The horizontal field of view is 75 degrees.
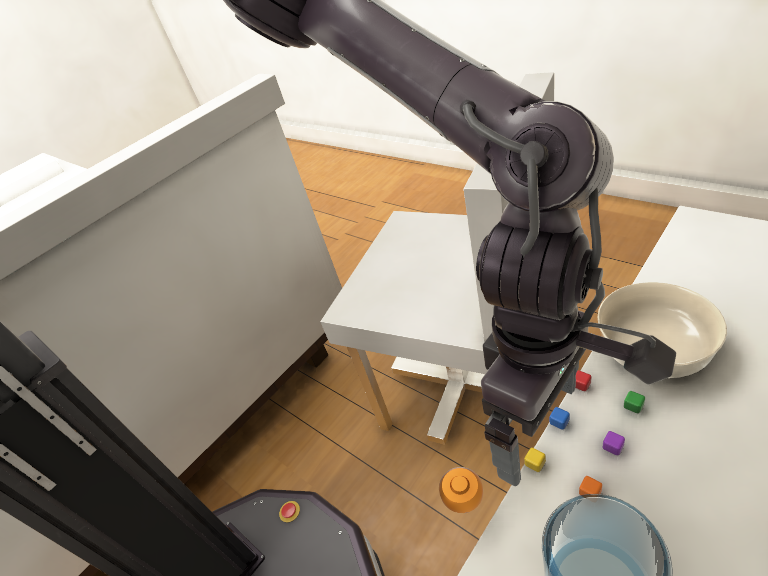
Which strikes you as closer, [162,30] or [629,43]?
[629,43]

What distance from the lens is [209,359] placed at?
126.0 centimetres

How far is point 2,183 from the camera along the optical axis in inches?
82.82

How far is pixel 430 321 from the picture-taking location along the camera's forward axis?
3.653ft

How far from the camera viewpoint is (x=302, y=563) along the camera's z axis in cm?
102.4

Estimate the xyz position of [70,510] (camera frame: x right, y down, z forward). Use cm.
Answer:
(-43.4, 30.8, 69.1)

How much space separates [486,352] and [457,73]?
234mm

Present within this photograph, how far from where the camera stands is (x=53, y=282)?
93.4 cm

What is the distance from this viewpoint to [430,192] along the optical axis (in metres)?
2.454

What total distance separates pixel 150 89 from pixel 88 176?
10.319 ft

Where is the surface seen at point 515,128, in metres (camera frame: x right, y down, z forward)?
(0.085, -0.103, 0.323)

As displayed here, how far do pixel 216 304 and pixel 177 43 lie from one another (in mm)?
3122

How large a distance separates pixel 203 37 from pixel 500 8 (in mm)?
2216

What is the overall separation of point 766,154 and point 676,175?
0.291m

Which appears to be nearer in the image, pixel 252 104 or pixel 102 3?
pixel 252 104

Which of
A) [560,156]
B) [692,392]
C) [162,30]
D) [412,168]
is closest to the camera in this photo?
[560,156]

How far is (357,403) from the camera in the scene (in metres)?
1.613

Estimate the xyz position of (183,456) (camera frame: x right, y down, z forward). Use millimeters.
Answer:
(-517, 434, 1287)

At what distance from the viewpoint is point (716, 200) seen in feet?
6.094

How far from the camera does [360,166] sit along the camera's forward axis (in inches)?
111.03

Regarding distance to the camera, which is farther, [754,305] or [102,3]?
[102,3]

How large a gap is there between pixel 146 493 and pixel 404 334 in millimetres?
570

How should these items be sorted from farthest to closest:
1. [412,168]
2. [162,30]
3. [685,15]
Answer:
[162,30], [412,168], [685,15]
